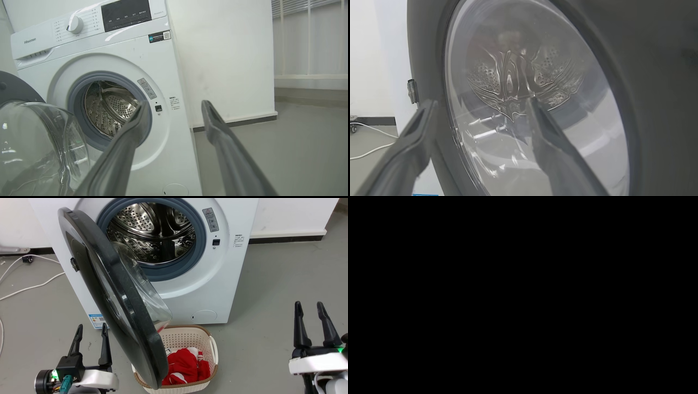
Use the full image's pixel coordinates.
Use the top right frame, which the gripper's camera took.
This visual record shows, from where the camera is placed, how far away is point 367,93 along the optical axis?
3.295ft

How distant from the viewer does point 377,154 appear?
898mm

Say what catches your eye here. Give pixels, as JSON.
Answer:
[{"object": "door", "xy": [676, 70]}]

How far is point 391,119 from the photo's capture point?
1.073 metres

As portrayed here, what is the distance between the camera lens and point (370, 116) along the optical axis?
41.64 inches

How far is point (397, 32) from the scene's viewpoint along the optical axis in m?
0.390

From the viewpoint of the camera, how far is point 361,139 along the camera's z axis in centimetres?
97.0

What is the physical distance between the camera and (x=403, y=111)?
1.497ft

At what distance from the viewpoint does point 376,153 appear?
903 millimetres
